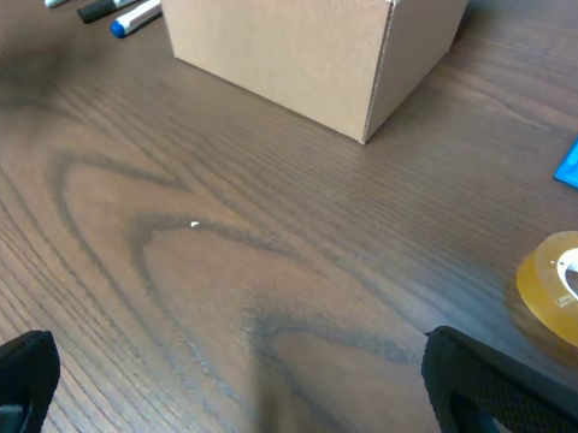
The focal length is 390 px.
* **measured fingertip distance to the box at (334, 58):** 0.199 m
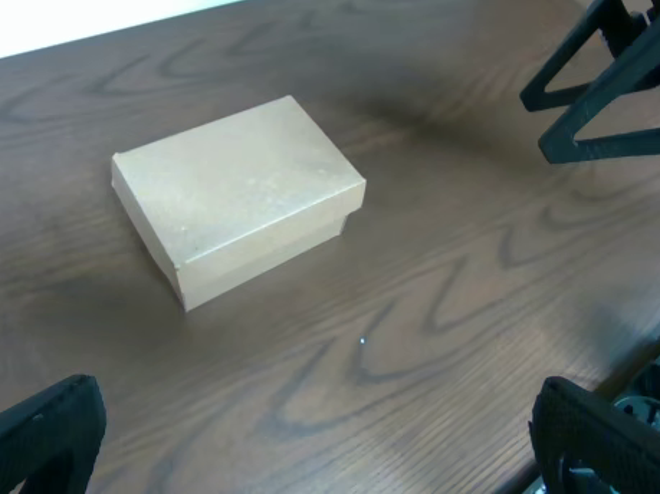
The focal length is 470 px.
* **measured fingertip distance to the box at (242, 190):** 0.343 m
